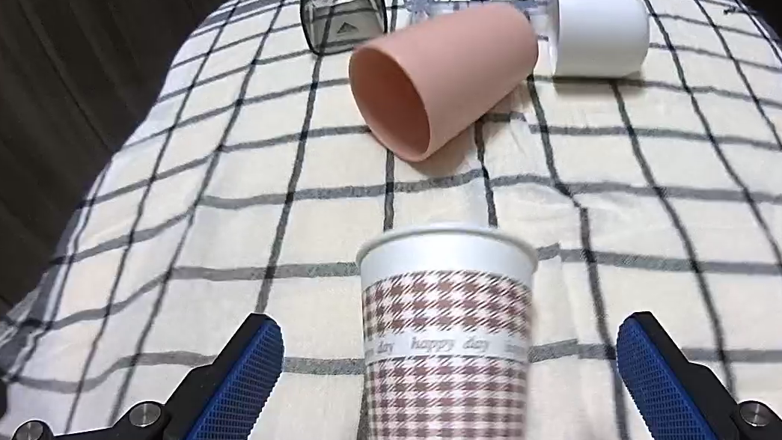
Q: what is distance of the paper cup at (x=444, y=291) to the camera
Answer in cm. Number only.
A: 14.8
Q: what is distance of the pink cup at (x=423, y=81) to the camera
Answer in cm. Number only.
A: 22.2
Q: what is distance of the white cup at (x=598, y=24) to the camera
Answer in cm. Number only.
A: 26.7
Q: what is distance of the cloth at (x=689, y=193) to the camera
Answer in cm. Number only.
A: 24.2
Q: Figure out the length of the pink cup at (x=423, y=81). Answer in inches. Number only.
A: 4.6
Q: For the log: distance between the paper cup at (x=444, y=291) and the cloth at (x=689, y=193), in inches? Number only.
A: 6.8
